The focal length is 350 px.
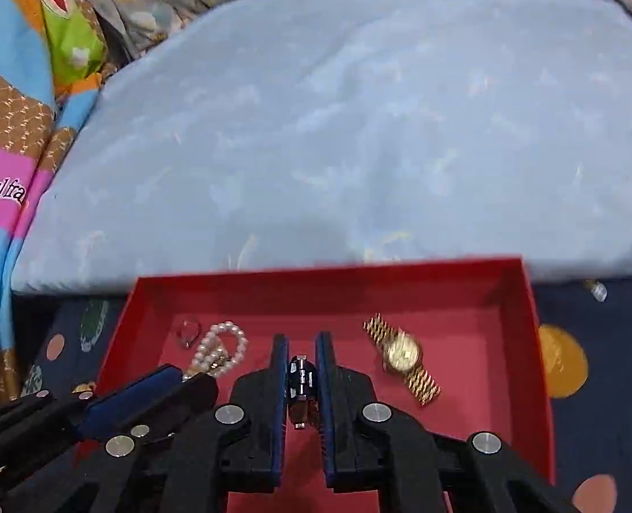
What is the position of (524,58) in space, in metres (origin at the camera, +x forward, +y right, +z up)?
(0.315, 0.246, 0.231)

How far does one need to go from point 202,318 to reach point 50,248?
0.220 m

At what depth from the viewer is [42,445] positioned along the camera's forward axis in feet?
0.307

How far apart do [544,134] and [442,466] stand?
269 mm

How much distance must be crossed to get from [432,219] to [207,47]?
599 millimetres

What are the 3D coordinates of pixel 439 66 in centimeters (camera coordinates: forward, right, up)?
(32.8, 13.5, 20.5)

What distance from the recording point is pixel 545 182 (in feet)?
0.667

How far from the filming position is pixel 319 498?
156 millimetres

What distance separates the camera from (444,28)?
1.309 ft

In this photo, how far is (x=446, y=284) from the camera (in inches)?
7.14

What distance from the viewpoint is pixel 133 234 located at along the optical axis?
0.901 ft

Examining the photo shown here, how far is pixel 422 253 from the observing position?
0.195 meters

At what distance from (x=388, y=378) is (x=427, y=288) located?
5.5 centimetres

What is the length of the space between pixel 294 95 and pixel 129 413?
0.329 m

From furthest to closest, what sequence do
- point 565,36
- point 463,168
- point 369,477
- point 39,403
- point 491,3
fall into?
1. point 491,3
2. point 565,36
3. point 463,168
4. point 39,403
5. point 369,477

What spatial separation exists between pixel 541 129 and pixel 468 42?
0.678 feet

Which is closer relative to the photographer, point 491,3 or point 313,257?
point 313,257

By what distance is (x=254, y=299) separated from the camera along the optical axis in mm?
219

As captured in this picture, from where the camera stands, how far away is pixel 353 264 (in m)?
0.184

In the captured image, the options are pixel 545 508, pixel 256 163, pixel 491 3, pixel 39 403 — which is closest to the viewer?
pixel 545 508

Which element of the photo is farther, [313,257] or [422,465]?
[313,257]

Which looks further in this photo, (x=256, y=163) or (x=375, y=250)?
(x=256, y=163)

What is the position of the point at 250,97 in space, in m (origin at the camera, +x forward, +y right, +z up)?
(0.370, -0.073, 0.181)
